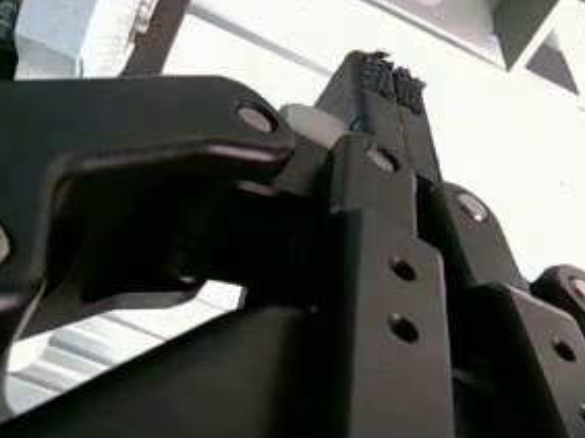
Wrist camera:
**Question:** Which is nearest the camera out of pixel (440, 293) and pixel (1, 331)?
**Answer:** pixel (1, 331)

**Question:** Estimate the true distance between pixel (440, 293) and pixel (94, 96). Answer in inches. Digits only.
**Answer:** 2.0

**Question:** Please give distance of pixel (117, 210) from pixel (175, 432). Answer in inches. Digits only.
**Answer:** 1.5

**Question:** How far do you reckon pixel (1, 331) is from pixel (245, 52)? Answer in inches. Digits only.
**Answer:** 12.5

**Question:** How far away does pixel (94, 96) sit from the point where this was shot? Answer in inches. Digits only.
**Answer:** 4.1

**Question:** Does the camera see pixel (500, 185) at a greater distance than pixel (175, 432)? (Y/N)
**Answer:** Y

